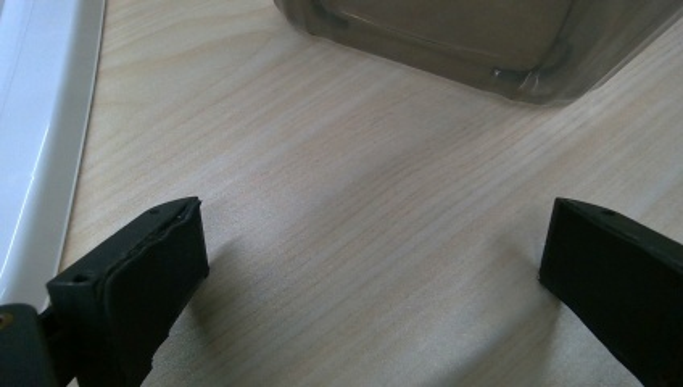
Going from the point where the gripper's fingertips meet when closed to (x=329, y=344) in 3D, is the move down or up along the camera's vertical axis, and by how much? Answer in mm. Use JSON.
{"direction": "down", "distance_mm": 32}

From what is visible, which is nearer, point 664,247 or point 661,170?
point 664,247

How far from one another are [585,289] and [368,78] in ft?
0.310

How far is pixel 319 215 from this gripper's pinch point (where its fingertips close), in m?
0.018

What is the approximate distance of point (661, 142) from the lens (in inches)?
4.59

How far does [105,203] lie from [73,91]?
0.162 ft

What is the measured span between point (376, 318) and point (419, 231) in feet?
0.093

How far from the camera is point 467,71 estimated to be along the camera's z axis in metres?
0.130

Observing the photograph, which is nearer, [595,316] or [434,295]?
[595,316]

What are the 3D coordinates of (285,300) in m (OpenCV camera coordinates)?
(-0.015, 0.029, 0.096)

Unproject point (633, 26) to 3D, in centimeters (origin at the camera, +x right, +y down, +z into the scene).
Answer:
(7.9, -4.5, 9.4)

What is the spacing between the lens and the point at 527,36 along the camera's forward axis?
0.375 feet

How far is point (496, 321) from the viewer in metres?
0.093

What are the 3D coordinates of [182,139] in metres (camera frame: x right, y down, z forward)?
(-0.054, -0.019, 0.119)

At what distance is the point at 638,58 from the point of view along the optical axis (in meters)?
0.133

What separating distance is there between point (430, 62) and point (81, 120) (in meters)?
0.128

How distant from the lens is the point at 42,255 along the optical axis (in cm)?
10.2

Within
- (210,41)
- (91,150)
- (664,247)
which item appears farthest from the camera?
(210,41)

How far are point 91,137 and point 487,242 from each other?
0.441 ft

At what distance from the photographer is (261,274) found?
9.9 centimetres

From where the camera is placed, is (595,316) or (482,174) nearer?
(595,316)

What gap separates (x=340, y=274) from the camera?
3.90 inches

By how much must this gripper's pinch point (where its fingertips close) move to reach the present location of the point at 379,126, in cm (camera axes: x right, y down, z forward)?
(0.3, -3.1, 0.7)

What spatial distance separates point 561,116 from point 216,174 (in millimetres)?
120

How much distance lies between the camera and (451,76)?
13.0 centimetres

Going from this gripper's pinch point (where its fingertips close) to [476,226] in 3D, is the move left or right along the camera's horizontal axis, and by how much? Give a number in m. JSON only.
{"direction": "right", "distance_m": 0.031}

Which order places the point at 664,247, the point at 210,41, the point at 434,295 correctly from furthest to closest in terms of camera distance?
the point at 210,41 → the point at 434,295 → the point at 664,247
